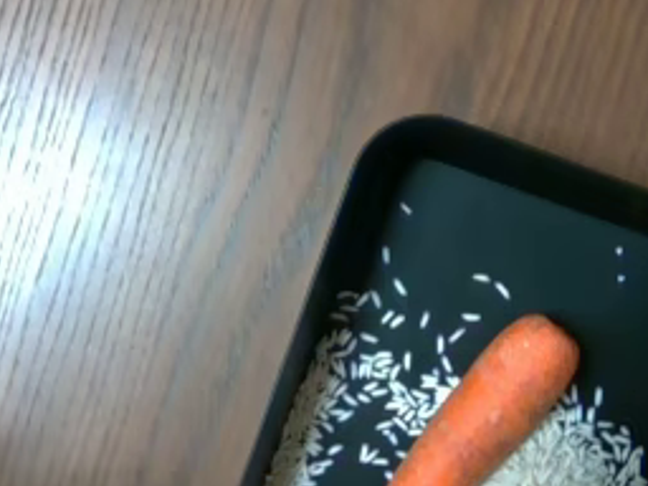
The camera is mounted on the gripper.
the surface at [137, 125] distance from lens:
30.9 centimeters
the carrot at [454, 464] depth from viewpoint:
28.7 centimeters
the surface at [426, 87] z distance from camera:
30.7 centimeters
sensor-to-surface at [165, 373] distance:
31.3 centimeters
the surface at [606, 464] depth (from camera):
30.2 centimeters
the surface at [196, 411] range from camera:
31.3 centimeters
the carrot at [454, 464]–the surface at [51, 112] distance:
19.6 centimeters
